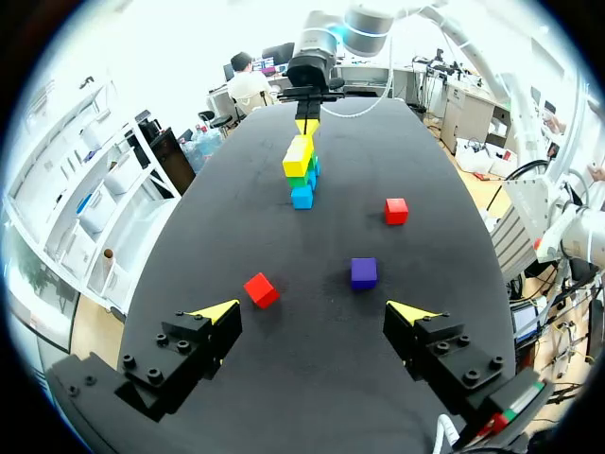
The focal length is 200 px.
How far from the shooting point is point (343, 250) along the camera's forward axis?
28.8 centimetres

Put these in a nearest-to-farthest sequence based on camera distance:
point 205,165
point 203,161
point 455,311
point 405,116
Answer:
point 455,311 < point 205,165 < point 405,116 < point 203,161

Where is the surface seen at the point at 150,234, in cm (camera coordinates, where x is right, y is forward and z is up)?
(-134.5, 126.3, -2.2)

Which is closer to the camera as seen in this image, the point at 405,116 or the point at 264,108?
the point at 405,116

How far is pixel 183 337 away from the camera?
6.1 cm

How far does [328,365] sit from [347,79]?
3.111 meters

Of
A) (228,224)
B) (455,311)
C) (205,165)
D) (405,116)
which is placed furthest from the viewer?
(405,116)

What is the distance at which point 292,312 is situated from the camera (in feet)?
0.792

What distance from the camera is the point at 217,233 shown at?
342mm

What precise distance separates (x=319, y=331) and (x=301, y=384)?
0.072 meters

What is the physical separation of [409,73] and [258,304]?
3245 millimetres

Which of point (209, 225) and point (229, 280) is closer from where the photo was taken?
point (229, 280)

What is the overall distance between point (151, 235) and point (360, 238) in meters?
1.699

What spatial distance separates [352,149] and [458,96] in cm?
189.0

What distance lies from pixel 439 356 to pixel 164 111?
8.820ft

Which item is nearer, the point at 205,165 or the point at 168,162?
the point at 205,165

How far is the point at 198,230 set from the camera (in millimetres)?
356

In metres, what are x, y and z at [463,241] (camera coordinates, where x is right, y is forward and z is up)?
(0.253, 0.261, -0.017)

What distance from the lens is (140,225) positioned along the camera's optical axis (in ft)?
4.435

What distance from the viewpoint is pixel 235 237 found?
1.081ft

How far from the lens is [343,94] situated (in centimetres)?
31.6

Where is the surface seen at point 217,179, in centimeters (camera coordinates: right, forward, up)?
(-23.9, 45.6, 13.3)

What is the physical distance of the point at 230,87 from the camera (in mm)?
1627
